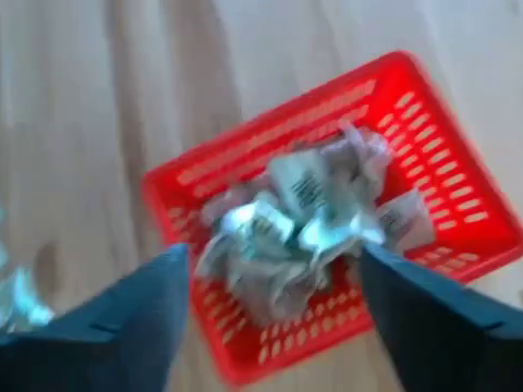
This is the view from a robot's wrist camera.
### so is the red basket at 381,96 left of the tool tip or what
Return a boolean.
false

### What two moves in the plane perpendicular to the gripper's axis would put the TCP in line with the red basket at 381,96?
right 0.068 m, up 0.039 m

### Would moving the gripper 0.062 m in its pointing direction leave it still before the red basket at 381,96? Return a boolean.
true

